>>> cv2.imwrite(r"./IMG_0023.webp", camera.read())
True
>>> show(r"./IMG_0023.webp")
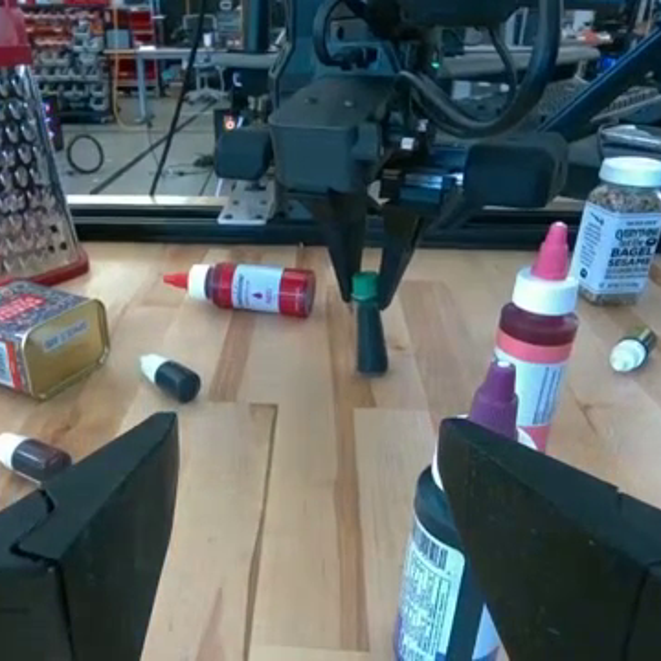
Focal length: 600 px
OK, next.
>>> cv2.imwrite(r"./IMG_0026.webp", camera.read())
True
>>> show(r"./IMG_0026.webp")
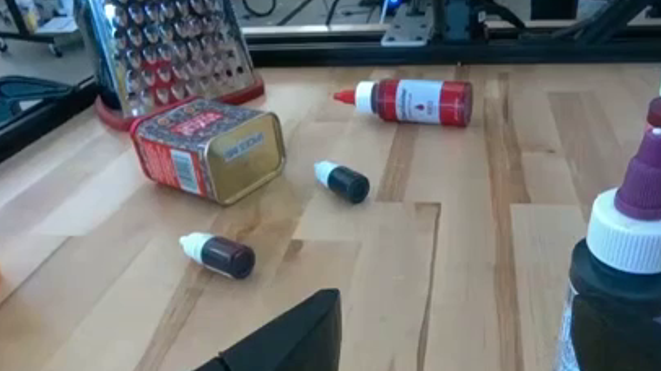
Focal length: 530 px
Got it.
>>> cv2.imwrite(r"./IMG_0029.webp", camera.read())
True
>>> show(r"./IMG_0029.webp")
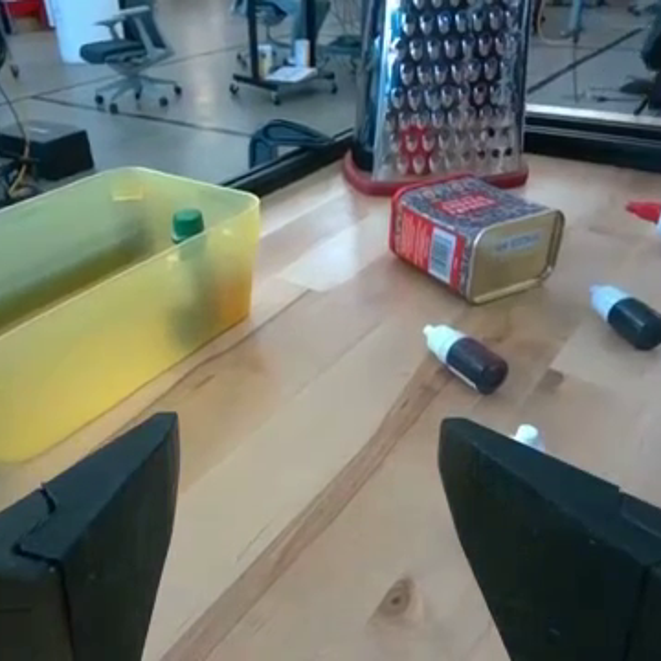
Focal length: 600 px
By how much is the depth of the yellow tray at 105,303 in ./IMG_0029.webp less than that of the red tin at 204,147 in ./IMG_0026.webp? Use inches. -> 2.7 inches.
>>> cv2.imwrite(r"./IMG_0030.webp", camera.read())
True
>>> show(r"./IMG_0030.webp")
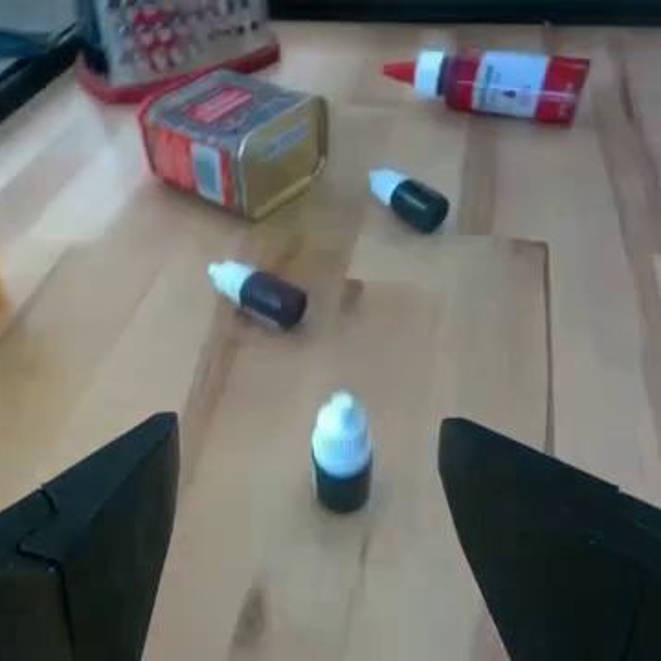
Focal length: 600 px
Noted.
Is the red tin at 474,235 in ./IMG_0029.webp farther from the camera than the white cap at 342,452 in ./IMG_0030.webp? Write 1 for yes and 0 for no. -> 1
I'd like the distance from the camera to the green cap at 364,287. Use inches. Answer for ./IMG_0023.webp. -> 14.1 inches.
